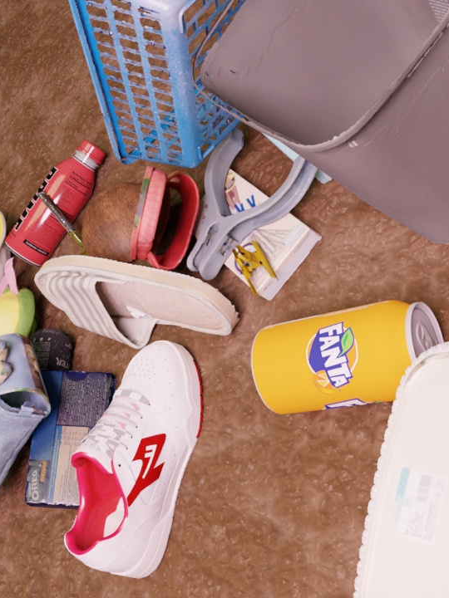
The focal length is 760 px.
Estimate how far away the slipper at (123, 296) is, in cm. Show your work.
Edges: (33, 279), (238, 320)
Actual size across the view ≈ 22.5 cm
Size in pixels = √((238 − 33)² + (320 − 279)²) = 209 px
Depth = focal length × actual size / size in pixels = 760 × 22.5 / 209 = 81.8 cm
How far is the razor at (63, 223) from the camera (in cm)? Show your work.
Edges: (39, 191), (85, 249)
Actual size across the view ≈ 9.4 cm
Size in pixels = √((85 − 39)² + (249 − 191)²) = 74 px
Depth = focal length × actual size / size in pixels = 760 × 9.4 / 74 = 96.5 cm
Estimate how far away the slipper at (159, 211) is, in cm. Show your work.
Edges: (177, 171), (154, 267)
Actual size across the view ≈ 10.1 cm
Size in pixels = √((177 − 154)² + (267 − 171)²) = 99 px
Depth = focal length × actual size / size in pixels = 760 × 10.1 / 99 = 77.5 cm
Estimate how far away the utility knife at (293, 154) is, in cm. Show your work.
Edges: (263, 132), (329, 181)
Actual size across the view ≈ 8.7 cm
Size in pixels = √((329 − 263)² + (181 − 132)²) = 82 px
Depth = focal length × actual size / size in pixels = 760 × 8.7 / 82 = 80.6 cm
